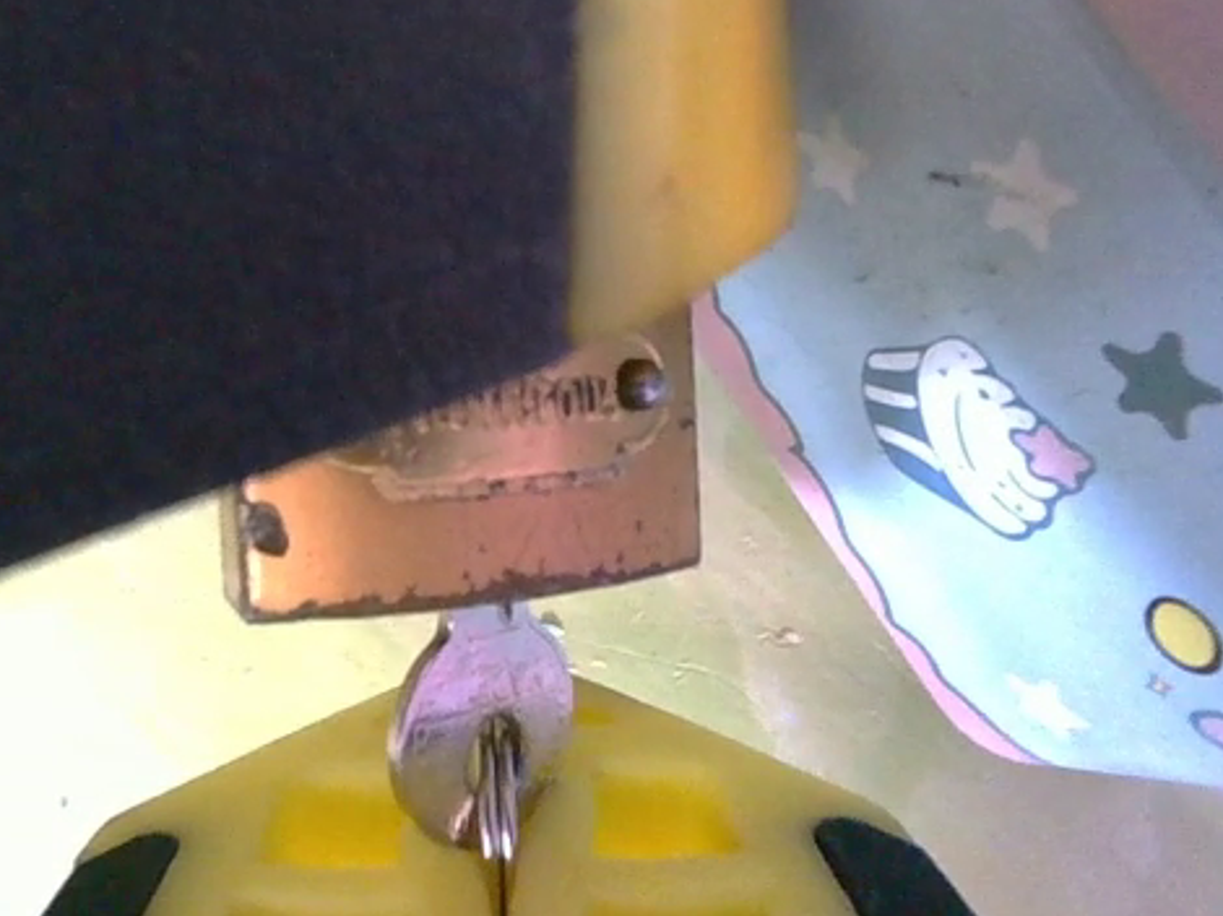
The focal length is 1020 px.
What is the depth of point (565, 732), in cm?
6.9
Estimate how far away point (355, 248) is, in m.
0.031
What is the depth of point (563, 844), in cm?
6.2
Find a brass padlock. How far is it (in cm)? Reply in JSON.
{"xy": [469, 513], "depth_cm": 5.7}
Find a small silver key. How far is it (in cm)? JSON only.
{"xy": [480, 709], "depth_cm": 6.8}
